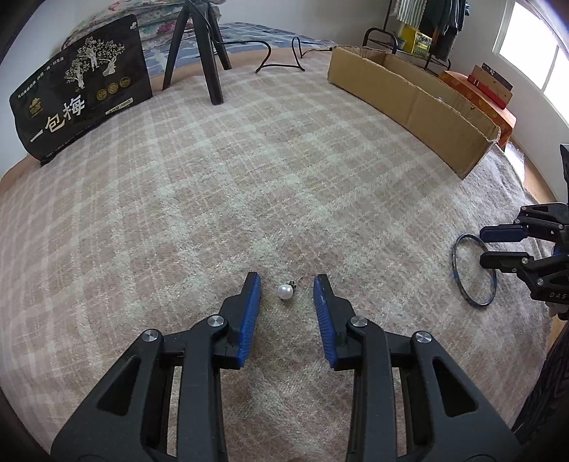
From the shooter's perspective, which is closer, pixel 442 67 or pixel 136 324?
pixel 136 324

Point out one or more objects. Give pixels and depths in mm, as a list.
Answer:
- blanket (249, 177): 164 mm
- round white pearl stud (287, 291): 118 mm

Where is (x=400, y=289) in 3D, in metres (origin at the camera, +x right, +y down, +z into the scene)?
(0.075, 0.043, 0.125)

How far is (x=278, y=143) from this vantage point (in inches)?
7.47

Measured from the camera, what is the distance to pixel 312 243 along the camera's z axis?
0.138 m

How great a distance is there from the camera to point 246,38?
1.810 ft

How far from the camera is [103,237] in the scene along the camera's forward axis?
0.125 metres

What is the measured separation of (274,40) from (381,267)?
0.754 m

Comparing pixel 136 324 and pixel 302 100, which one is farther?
pixel 302 100

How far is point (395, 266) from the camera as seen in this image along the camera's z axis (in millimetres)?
134

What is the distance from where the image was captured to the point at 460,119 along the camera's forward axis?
0.157 meters

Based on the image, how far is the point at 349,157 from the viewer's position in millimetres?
187

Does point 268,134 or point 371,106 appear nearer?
point 268,134

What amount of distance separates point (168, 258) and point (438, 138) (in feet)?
0.955

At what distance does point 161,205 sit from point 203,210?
0.036 meters

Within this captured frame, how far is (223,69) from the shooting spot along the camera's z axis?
30.2cm

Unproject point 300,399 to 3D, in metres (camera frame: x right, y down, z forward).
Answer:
(0.008, 0.094, 0.089)

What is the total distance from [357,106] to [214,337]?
0.290 meters
